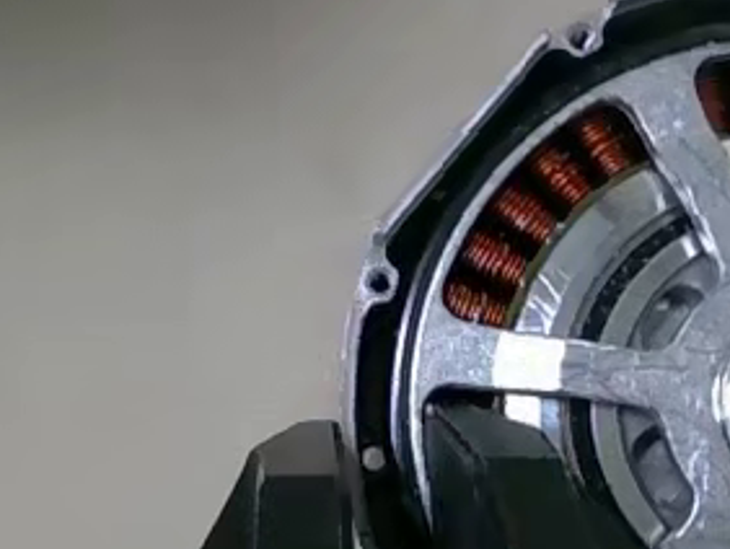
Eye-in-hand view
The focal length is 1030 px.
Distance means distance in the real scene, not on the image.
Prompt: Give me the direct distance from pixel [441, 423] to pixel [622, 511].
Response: ~0.8 inches

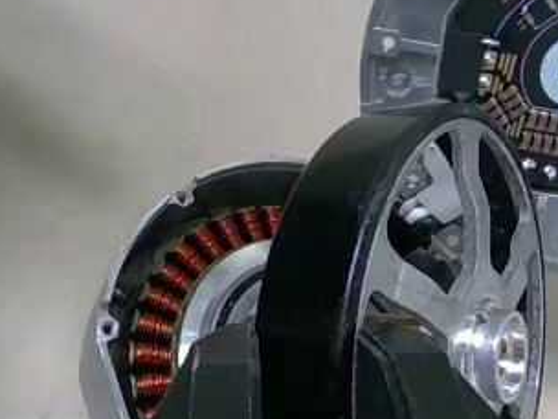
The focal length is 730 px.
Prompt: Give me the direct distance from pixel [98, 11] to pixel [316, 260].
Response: ~5.2 inches

